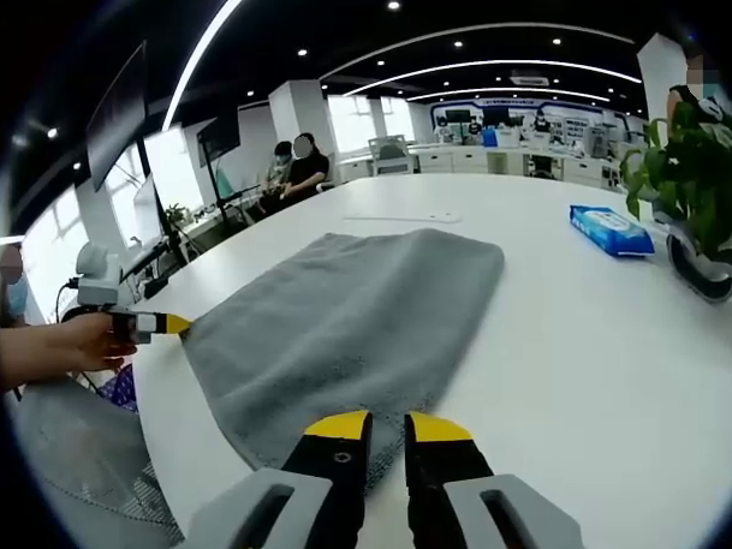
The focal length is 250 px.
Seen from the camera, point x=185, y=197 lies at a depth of 112.7 in.
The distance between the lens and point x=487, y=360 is 6.9 in.
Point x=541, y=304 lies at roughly 8.3 in from the camera.
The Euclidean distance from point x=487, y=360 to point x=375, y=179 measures 42.5 in.
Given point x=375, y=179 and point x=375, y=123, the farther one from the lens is point x=375, y=123.
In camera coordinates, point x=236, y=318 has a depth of 12.3 in.
